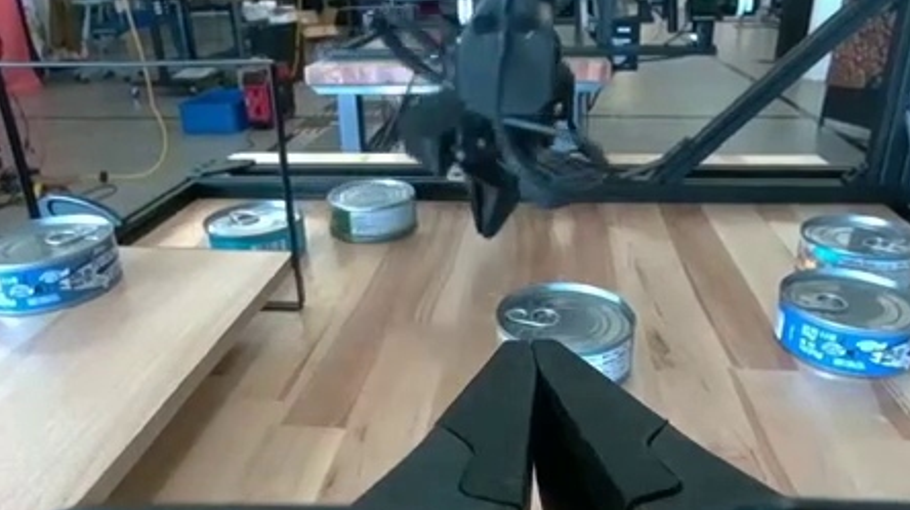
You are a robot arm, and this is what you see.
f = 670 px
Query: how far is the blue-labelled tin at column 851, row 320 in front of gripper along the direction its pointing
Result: ~26.4 centimeters.
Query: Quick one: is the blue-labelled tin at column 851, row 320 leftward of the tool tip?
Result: No.
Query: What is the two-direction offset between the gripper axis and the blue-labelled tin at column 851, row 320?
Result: Right: 21.4 centimeters, then down: 11.5 centimeters.
